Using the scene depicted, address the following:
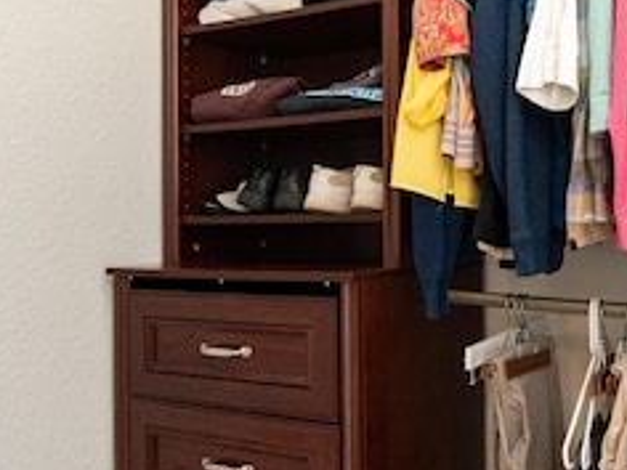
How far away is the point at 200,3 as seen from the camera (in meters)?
1.76

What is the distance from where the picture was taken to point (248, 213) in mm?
1625

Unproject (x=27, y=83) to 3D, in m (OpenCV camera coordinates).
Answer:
(-0.50, -0.28, 1.50)

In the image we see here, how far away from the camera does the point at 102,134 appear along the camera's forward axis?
161cm

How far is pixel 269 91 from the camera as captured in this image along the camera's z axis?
1574 mm

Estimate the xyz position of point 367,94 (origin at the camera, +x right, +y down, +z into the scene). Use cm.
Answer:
(11, -27, 141)

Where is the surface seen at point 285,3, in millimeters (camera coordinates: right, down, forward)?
(-43, -475, 1549)

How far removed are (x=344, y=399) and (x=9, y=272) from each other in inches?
25.9

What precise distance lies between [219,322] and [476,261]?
20.5 inches

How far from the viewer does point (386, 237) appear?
1373 millimetres

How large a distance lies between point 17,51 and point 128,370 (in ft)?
2.10

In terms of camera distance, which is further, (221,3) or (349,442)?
(221,3)

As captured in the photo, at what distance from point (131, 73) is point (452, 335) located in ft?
2.86

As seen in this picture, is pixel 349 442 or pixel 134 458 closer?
pixel 349 442

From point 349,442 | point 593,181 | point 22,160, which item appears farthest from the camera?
point 22,160

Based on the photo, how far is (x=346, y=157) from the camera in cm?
174

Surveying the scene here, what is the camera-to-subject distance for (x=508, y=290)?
154 cm

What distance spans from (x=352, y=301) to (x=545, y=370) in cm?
44

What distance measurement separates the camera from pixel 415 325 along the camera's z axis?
138 cm

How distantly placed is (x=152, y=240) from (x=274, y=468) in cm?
60

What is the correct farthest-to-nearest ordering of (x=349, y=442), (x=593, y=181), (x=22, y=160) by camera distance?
(x=22, y=160) → (x=349, y=442) → (x=593, y=181)

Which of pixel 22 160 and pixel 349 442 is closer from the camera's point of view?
pixel 349 442

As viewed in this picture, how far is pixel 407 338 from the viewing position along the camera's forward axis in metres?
1.36
